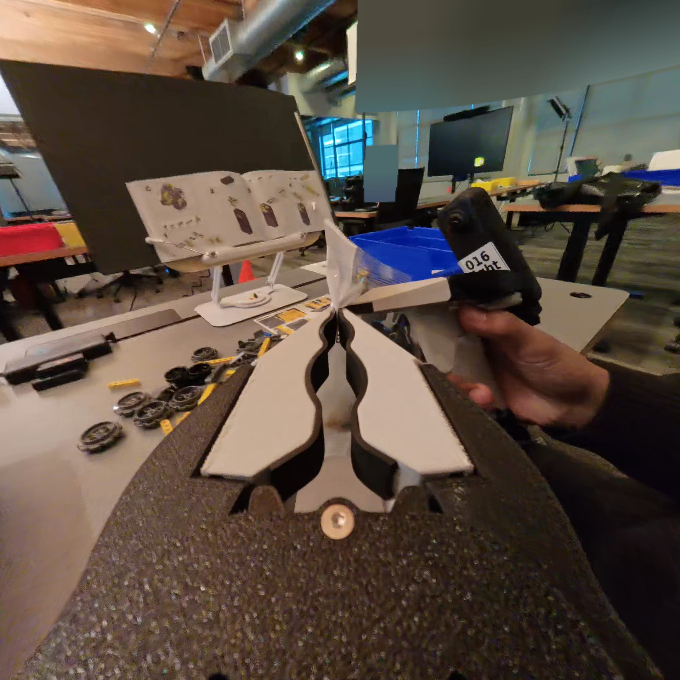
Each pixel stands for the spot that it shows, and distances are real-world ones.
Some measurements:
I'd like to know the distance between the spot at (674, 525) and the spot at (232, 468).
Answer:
Around 33.6 centimetres
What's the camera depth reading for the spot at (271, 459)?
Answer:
Around 6.6 centimetres
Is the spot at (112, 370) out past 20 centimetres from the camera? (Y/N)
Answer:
Y
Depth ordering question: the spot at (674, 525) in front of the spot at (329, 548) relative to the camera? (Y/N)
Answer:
N
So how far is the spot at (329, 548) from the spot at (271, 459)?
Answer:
Around 2.4 centimetres
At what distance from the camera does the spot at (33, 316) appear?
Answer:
Around 288.6 centimetres
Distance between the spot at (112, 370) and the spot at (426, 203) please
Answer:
Around 299.3 centimetres
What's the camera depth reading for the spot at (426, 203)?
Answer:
Around 280.5 centimetres
